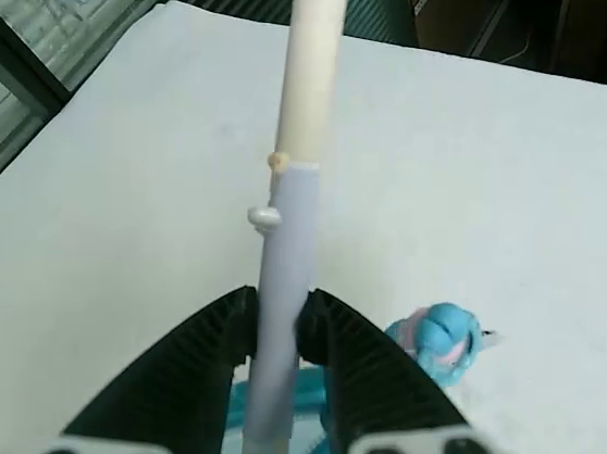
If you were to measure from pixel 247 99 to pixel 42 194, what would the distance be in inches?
9.31

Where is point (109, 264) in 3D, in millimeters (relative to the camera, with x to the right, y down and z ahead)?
(-174, 34, 441)

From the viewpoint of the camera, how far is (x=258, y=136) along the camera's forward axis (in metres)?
0.471

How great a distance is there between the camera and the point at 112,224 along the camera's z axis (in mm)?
466

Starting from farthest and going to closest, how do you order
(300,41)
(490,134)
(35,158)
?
(35,158)
(490,134)
(300,41)

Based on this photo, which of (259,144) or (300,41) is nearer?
(300,41)

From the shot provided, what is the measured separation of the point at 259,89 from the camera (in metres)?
0.505

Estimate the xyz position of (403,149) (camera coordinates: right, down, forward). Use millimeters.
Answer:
(84, -66, 416)

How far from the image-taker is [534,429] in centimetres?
28.8

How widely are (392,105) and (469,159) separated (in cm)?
9.1

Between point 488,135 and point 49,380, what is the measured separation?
0.407 m

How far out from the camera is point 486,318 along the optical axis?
1.074 ft

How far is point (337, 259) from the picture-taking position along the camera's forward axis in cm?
38.0

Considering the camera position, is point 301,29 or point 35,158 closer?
point 301,29

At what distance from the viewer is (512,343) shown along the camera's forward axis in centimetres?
31.5

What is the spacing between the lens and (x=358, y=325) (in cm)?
11.9

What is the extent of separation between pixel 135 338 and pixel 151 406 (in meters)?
0.327
